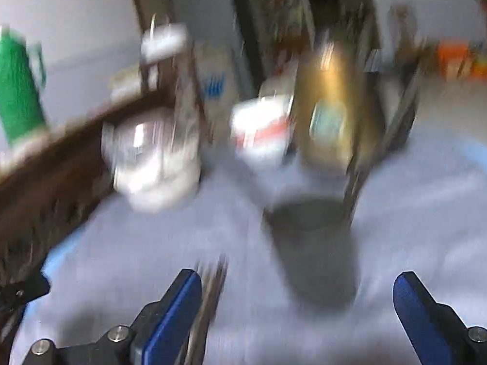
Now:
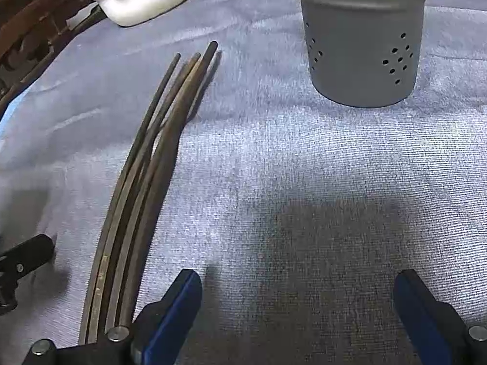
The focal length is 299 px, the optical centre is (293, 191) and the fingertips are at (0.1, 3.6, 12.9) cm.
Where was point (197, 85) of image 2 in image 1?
[213, 297]
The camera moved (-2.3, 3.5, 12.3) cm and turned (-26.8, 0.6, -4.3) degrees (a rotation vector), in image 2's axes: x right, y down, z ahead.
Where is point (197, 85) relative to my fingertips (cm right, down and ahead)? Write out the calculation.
Match in image 1: (213, 297)
Lens distortion: too large to triangulate
Depth ≈ 20.4 cm
Right of the camera ≈ -7.1 cm
Down from the camera ≈ -7.9 cm
Offset = (right, down, depth) - fingertips = (-7.1, -7.9, 20.4) - (0.1, 3.6, 12.9) = (-7.2, -11.5, 7.5) cm
If I closed now, would that point be between the fingertips? no
